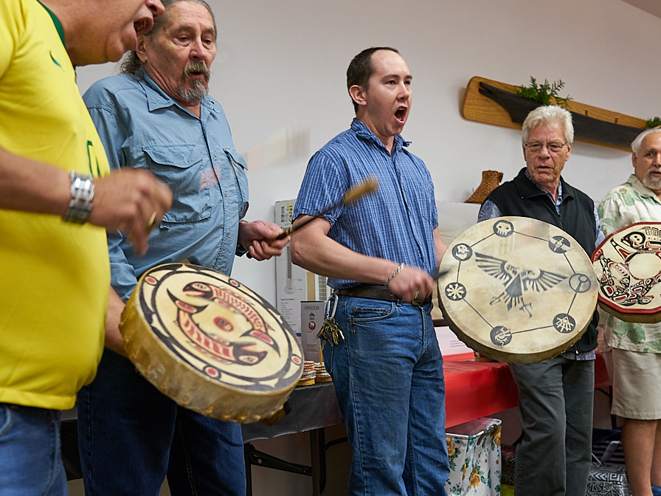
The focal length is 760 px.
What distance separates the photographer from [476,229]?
7.24ft

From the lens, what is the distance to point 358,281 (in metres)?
2.03

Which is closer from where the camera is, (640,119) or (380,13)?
(380,13)

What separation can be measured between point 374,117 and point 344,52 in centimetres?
159

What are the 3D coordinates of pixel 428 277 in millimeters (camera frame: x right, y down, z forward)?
(242, 75, 1874)

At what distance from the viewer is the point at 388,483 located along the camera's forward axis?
2030mm

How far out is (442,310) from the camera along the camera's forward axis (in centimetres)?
195

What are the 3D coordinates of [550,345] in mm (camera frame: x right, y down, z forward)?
(557, 246, 1909)

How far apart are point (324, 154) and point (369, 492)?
940mm

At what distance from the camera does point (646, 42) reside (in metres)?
6.16

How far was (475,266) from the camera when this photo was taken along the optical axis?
82.8 inches

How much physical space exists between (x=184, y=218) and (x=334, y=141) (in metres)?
0.71

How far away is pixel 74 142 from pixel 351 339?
3.93ft

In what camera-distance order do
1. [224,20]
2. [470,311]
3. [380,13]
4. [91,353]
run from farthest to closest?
[380,13] > [224,20] > [470,311] > [91,353]

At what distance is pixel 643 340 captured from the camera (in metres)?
3.09

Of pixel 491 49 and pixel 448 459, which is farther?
pixel 491 49

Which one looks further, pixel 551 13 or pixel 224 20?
pixel 551 13

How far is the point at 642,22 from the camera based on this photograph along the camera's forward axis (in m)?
6.15

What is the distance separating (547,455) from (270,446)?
1131 mm

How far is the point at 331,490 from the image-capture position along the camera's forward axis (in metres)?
3.23

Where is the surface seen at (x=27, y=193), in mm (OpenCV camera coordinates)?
(-330, -59, 824)

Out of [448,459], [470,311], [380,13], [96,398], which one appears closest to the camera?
[96,398]

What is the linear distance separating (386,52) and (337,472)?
180cm
